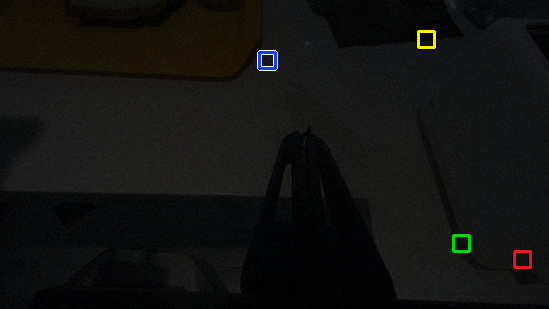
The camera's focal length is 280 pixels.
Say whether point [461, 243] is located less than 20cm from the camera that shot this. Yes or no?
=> No.
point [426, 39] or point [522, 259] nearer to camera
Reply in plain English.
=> Of point [426, 39] and point [522, 259], nearest the camera position is point [522, 259].
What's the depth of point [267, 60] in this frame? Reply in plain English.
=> Point [267, 60] sits 43.1cm from the camera.
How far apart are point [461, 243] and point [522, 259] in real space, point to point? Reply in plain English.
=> The segment joining point [461, 243] and point [522, 259] has a length of 7.9cm.
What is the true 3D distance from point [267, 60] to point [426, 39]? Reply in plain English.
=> A string stretched from point [267, 60] to point [426, 39] would measure 29.5cm.
